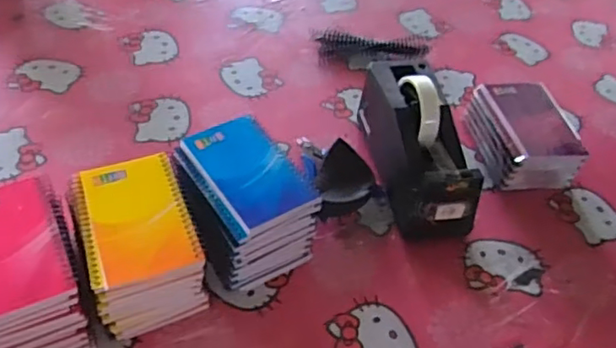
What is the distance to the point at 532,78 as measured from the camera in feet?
2.85

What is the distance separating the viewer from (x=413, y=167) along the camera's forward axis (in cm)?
62.9

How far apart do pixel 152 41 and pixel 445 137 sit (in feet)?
1.45

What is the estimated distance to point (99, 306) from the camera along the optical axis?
1.592 feet

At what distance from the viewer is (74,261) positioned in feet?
1.57

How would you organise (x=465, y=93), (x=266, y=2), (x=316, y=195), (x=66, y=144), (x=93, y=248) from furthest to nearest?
(x=266, y=2)
(x=465, y=93)
(x=66, y=144)
(x=316, y=195)
(x=93, y=248)

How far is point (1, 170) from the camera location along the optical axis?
2.089 feet

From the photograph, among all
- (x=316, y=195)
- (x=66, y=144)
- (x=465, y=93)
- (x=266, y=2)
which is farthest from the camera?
(x=266, y=2)

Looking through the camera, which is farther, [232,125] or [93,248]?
[232,125]

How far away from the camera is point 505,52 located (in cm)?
91.8

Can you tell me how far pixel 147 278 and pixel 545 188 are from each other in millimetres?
475

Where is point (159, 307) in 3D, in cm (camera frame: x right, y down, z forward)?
(-13.1, 11.7, 51.9)

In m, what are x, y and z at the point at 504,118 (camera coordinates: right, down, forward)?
(0.232, -0.065, 0.706)

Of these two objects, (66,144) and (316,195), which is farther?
(66,144)

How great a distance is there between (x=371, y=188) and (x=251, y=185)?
0.16 meters

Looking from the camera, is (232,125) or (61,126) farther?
(61,126)

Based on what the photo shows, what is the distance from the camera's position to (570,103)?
826 millimetres

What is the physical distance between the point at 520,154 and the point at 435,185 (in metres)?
0.15

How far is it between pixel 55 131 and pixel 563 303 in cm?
59.0

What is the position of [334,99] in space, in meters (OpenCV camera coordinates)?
(0.035, -0.099, 0.784)

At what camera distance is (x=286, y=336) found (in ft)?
1.80

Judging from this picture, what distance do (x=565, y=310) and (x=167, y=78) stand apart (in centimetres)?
54.7

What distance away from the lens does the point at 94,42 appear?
81.6 cm
